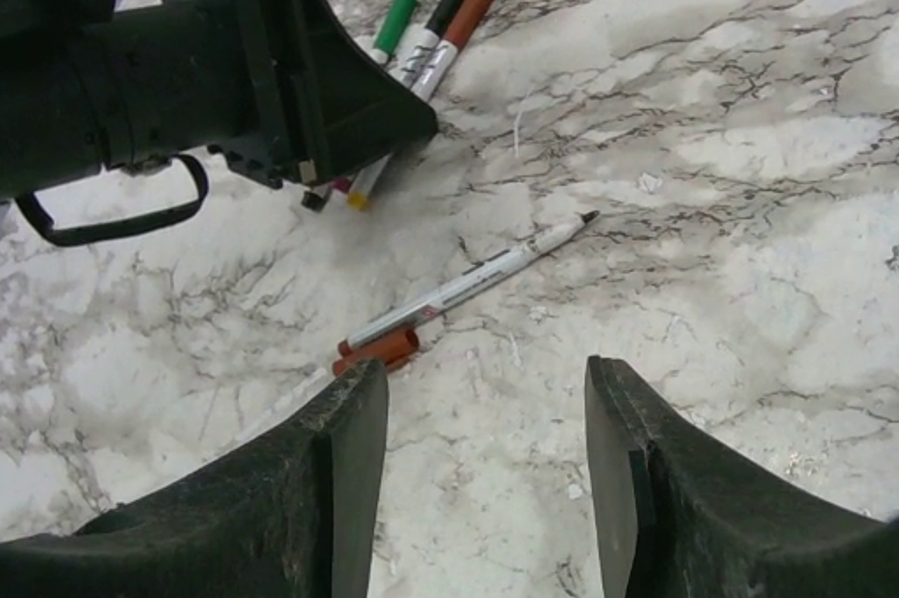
Question: how far left-right is the pen @ (552, 239) relative to the hand
(in metres) A rough figure will do.
Answer: right 0.02m

Question: How far away along the pointing direction is the pen @ (552, 239) from the gripper fingertips?
Options: 0.07m | 0.02m | 0.13m | 0.04m
Answer: 0.13m

